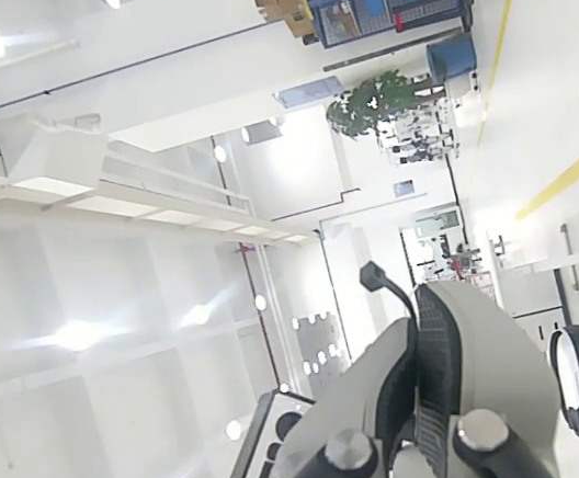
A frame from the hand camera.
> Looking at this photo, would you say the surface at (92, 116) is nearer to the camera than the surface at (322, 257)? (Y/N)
Y
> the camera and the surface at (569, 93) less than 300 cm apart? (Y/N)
Y
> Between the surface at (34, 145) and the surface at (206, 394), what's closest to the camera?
the surface at (34, 145)
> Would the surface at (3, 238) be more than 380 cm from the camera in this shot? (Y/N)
Y
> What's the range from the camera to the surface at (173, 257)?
705 cm
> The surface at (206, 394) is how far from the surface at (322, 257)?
275 cm
